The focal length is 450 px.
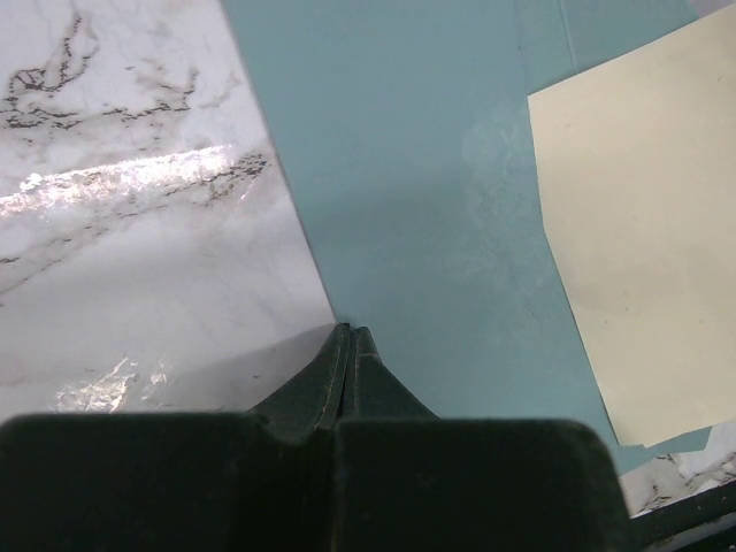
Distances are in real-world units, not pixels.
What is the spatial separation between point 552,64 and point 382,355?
0.391 ft

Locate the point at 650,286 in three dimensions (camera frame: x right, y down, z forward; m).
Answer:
(0.109, 0.002, 0.174)

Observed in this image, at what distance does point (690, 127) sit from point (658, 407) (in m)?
0.113

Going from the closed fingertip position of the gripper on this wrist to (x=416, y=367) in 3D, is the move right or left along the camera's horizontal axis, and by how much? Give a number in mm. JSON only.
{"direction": "right", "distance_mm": 23}

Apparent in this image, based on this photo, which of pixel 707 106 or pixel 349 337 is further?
pixel 707 106

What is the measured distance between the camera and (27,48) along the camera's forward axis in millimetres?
121

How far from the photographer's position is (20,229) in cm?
12.6

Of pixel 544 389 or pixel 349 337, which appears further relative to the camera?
pixel 544 389

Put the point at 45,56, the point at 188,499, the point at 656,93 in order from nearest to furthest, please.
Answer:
the point at 188,499
the point at 45,56
the point at 656,93

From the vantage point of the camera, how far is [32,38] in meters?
0.121

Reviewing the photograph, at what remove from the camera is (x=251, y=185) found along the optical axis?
14.0 cm

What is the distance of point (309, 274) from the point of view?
0.148m

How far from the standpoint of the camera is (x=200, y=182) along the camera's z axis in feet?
0.447

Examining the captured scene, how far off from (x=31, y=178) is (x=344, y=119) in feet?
0.301

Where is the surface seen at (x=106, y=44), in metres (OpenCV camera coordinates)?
(-0.075, -0.067, 0.125)

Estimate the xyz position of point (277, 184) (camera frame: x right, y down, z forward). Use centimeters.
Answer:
(-2.9, -3.0, 14.2)

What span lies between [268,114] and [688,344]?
18.6cm

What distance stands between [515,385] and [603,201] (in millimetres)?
76

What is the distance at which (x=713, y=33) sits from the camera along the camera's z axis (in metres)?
0.170

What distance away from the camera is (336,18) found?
5.47 inches

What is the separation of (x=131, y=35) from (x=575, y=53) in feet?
0.478

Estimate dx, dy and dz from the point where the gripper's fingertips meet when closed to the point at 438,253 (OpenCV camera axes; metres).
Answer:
(0.030, -0.028, 0.007)

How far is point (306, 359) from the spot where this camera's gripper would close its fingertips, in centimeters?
1.7

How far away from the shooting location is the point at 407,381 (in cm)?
16.0

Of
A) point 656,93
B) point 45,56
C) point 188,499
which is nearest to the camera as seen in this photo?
point 188,499

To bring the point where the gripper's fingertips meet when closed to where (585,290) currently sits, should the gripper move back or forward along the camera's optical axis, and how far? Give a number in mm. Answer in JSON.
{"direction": "forward", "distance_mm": 22}

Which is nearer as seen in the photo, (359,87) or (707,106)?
(359,87)
